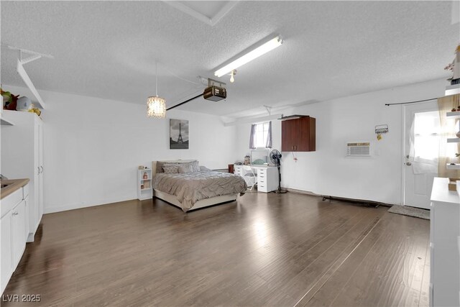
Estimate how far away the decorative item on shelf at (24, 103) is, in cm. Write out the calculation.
Opposite edges: (16, 104), (33, 104)
Physical size: about 27.4 cm
Size in the image = 33 - 16 = 17 px
Focal length: about 190 px
Distance from the camera = focal length * physical size / size in the image = 190 * 27.4 / 17 = 306.2 cm
